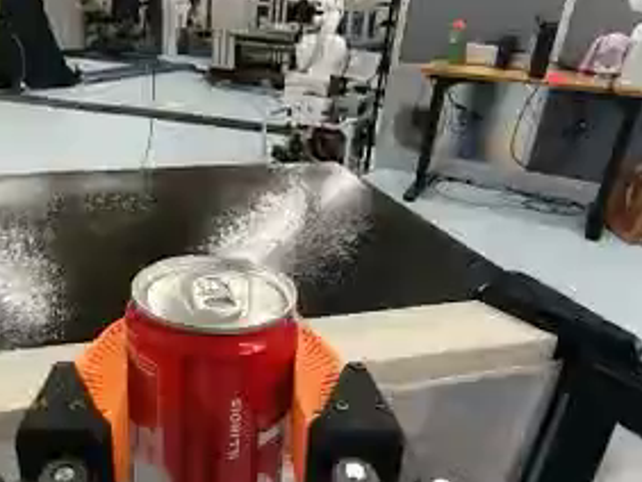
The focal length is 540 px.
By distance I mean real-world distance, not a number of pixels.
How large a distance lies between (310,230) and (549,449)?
0.800 ft

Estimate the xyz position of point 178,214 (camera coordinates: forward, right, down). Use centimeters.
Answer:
(50.7, -13.7, -2.5)

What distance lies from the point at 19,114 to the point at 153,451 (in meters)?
4.858

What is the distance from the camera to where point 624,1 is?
3124mm

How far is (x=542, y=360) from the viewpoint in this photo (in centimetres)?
38.2

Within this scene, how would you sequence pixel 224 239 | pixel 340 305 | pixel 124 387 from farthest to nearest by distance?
pixel 224 239 > pixel 340 305 > pixel 124 387

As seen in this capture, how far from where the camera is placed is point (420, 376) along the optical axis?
0.346m

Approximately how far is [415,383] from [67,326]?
218 mm

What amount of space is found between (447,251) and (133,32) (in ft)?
28.525

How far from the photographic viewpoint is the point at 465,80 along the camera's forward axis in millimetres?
3119

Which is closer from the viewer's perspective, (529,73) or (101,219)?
(101,219)

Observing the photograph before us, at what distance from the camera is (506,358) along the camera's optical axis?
36.7 cm

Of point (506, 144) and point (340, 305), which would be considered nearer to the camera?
point (340, 305)

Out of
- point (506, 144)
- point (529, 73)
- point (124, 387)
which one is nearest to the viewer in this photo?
point (124, 387)

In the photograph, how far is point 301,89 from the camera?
3106 millimetres

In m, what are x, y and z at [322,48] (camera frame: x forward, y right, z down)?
(2.971, -0.011, -1.022)

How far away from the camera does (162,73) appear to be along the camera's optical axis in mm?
6598

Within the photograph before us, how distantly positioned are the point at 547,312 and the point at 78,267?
0.327 meters

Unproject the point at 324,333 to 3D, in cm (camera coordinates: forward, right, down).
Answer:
(34.2, 0.0, 5.7)

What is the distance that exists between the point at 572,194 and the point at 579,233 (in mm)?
488

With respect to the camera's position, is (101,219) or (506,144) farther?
(506,144)

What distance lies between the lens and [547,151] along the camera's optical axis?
3.480 metres

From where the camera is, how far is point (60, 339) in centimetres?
30.6
